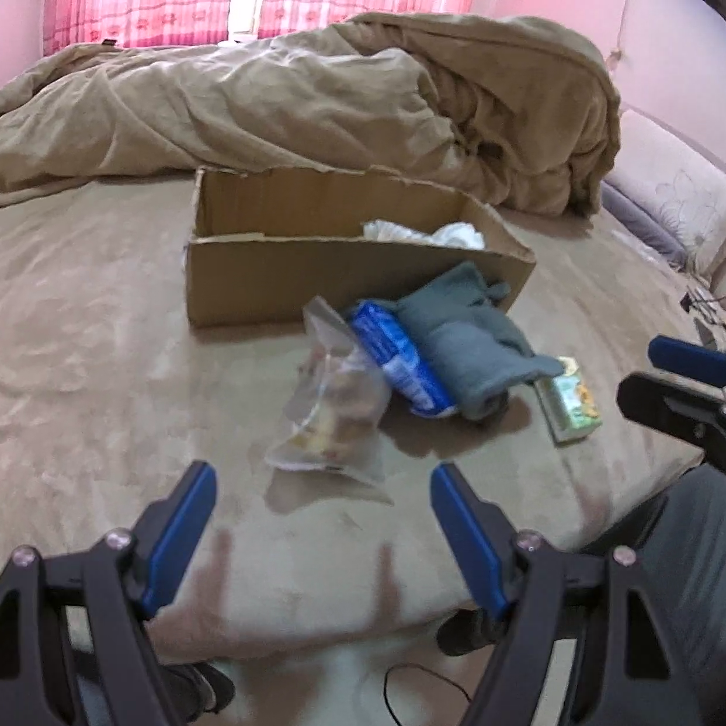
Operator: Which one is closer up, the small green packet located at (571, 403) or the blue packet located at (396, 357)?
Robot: blue packet
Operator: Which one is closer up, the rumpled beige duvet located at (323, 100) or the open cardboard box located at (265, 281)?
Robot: open cardboard box
